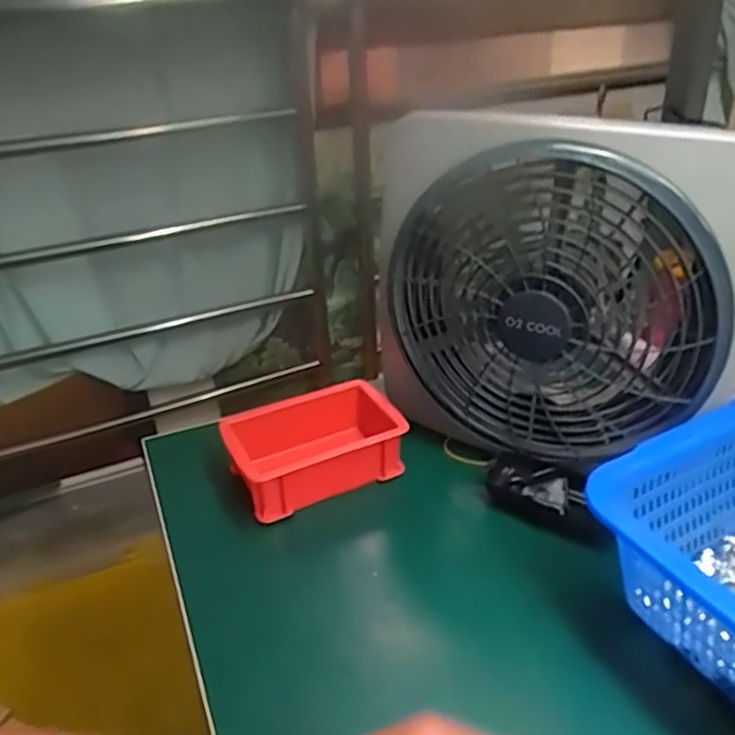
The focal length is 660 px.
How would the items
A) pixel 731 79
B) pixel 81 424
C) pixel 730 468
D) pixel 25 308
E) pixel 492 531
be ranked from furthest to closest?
pixel 731 79 → pixel 81 424 → pixel 25 308 → pixel 492 531 → pixel 730 468

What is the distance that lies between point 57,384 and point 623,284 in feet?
4.520

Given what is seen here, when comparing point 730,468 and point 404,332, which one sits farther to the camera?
point 404,332

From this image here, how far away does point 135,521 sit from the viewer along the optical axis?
1674mm

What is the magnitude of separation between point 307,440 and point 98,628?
1.326m

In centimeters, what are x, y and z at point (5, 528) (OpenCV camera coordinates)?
(-87.2, 38.8, 157.6)

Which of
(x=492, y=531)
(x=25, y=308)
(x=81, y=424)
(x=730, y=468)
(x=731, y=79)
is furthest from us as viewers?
(x=731, y=79)

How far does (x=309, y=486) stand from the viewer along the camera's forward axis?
557mm

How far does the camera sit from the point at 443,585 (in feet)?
1.900

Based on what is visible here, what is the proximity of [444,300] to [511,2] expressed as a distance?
0.356 metres

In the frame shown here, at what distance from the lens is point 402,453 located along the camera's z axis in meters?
0.615

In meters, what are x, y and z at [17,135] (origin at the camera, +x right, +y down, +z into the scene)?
(-0.681, -0.451, 1.273)

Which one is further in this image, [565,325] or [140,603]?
[140,603]

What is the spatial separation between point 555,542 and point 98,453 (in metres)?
1.358

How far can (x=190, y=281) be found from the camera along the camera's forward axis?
1.497m

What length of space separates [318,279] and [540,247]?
3.931 feet

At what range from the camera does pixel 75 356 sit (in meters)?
1.489

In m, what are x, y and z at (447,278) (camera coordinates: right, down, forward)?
(0.066, -0.073, 0.540)

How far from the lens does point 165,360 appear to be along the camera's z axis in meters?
1.562

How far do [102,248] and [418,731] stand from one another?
1.315 metres

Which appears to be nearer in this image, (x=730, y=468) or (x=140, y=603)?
(x=730, y=468)

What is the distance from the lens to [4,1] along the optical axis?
1.145 m

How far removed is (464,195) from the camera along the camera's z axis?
0.517 metres
